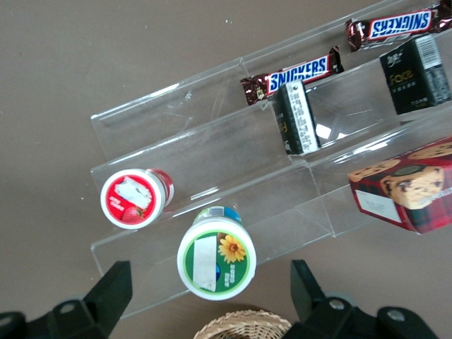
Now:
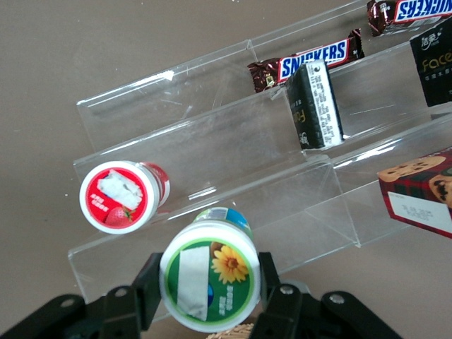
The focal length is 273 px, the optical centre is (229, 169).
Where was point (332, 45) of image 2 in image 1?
[314, 61]
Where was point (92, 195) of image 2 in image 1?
[110, 198]
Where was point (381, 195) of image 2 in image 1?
[351, 193]
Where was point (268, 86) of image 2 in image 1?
[259, 98]
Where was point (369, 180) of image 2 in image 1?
[343, 180]
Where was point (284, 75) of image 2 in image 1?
[272, 88]
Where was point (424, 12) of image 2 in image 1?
[395, 30]
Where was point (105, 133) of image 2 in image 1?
[115, 142]
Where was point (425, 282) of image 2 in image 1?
[406, 270]
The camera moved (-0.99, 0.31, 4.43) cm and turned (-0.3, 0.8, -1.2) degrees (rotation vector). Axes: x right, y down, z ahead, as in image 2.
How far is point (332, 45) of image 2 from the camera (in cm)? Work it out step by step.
Same point in image 1: (314, 61)
Lens distortion: small
Corrected for the turn = (314, 61) rotated by (0.3, -0.8, 1.2) degrees = (312, 62)
Parallax in x = 312 - 332 = -20 px
Pixels from centre = 312 - 229 = 83 px
Depth = (focal length × move right - pixels from centre × move ahead) / parallax = (273 × (-0.99) - 83 × 4.43) / (-20) = (-270.27 - 367.69) / (-20) = -637.96 / (-20) = 31.9 cm
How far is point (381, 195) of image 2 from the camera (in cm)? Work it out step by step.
Same point in image 1: (351, 193)
Lens distortion: small
Corrected for the turn = (351, 193) rotated by (0.3, -0.8, 1.2) degrees = (346, 194)
Parallax in x = 346 - 381 = -35 px
Pixels from centre = 346 - 229 = 117 px
Depth = (focal length × move right - pixels from centre × move ahead) / parallax = (273 × (-0.99) - 117 × 4.43) / (-35) = (-270.27 - 518.31) / (-35) = -788.58 / (-35) = 22.5 cm
